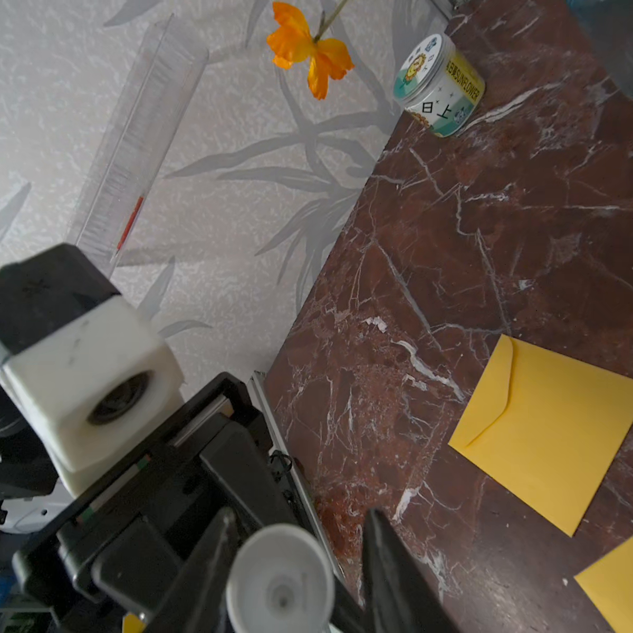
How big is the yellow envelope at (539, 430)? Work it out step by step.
True span ≈ 10.9 cm
Endpoints: (509, 490), (576, 360)
Span in pixels = √((576 - 509)² + (490 - 360)²) = 146 px
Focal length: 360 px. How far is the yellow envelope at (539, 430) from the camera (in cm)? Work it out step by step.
Depth = focal length · true span / span in pixels = 360 · 10.9 / 146 = 26.9 cm
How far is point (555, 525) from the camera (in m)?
0.253
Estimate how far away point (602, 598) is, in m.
0.222
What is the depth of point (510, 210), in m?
0.372
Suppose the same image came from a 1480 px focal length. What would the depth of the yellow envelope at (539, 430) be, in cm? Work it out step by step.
Depth = focal length · true span / span in pixels = 1480 · 10.9 / 146 = 110.5 cm
